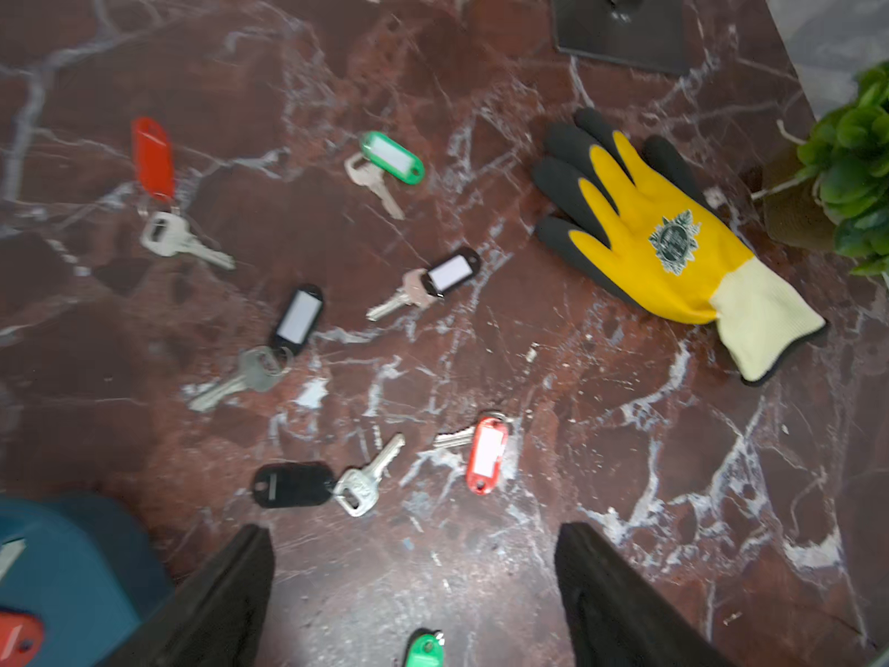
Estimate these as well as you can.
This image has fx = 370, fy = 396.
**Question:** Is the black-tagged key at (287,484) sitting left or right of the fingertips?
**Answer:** The answer is left.

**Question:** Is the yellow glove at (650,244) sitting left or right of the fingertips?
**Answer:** The answer is right.

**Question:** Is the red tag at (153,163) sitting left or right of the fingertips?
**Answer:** The answer is left.

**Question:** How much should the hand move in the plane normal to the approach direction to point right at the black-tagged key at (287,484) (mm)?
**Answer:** The alignment correction needed for the black-tagged key at (287,484) in the tool frame is 75 mm left and 90 mm down.

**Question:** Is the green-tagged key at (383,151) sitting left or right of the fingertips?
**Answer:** The answer is left.

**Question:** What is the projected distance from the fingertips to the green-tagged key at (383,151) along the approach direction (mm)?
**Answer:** Estimated 234 mm.

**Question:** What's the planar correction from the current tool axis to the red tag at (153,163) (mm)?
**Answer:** The in-plane displacement from the gripper axis to the red tag at (153,163) amounts to 156 mm left and 71 mm up.

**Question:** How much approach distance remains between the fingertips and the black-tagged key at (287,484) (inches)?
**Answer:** Roughly 3.9 in ahead of the tips.

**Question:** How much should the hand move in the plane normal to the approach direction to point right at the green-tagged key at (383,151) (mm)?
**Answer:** Move the gripper 21 mm left and 75 mm up.

